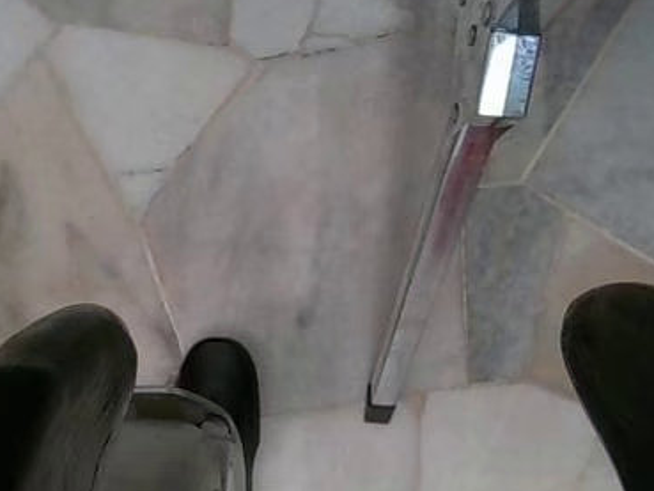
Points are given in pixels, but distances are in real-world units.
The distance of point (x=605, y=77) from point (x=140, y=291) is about 0.449 m.
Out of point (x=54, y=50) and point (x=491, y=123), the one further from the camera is point (x=54, y=50).
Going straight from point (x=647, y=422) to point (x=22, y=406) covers 0.069 m.
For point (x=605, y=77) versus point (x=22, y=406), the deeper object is point (x=605, y=77).
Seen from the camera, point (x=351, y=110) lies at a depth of 0.651 m.
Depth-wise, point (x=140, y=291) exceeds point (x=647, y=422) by 0.543 m.
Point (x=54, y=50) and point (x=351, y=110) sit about 0.277 m from each other.
